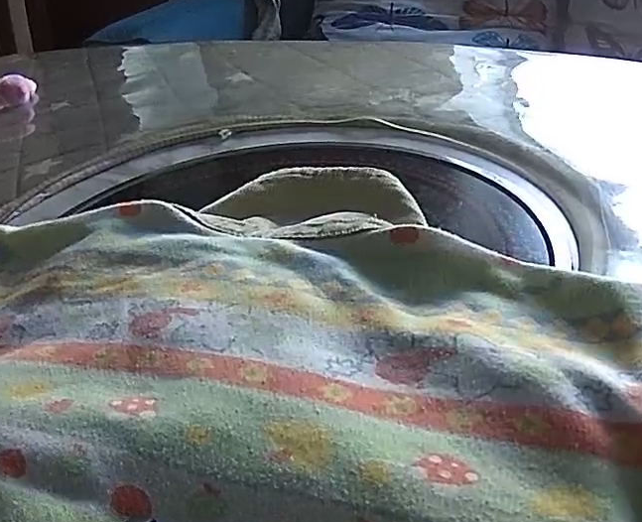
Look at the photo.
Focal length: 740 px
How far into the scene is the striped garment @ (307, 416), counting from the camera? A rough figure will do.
approx. 17 centimetres

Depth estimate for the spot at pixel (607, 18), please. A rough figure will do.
approx. 154 centimetres

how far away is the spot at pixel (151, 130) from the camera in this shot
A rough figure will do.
approx. 44 centimetres

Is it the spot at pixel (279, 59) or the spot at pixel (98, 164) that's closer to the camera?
the spot at pixel (98, 164)

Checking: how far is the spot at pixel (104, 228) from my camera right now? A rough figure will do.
approx. 27 centimetres

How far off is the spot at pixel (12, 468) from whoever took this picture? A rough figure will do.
approx. 17 centimetres

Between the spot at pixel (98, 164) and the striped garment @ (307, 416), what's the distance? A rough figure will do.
approx. 28 centimetres

